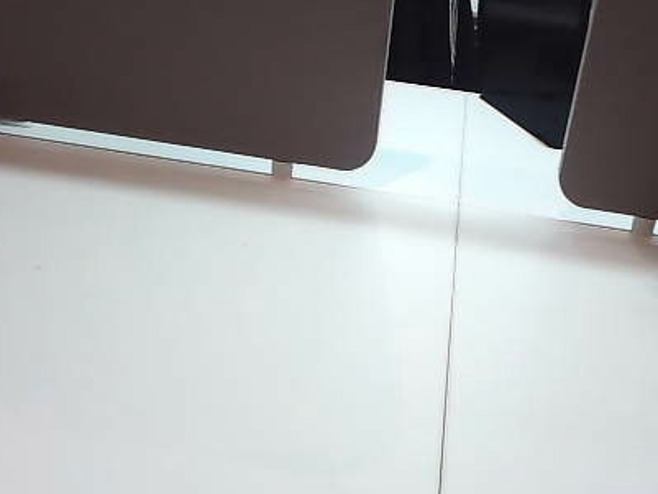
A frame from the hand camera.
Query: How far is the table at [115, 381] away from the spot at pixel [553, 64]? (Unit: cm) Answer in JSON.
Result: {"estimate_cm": 266.3}
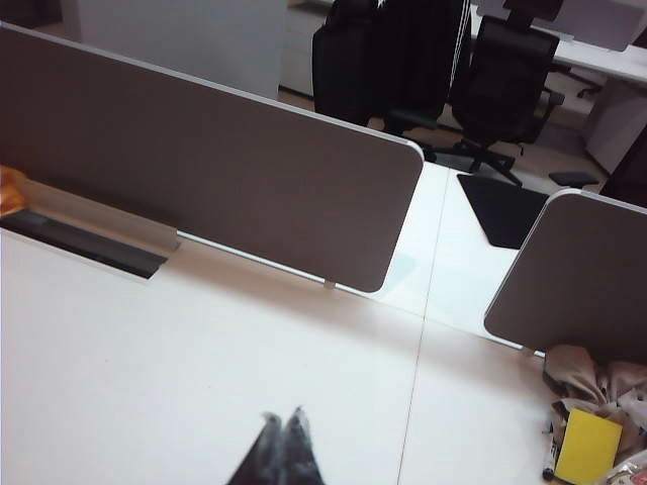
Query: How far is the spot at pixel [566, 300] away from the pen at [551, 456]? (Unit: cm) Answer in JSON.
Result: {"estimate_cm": 24.8}
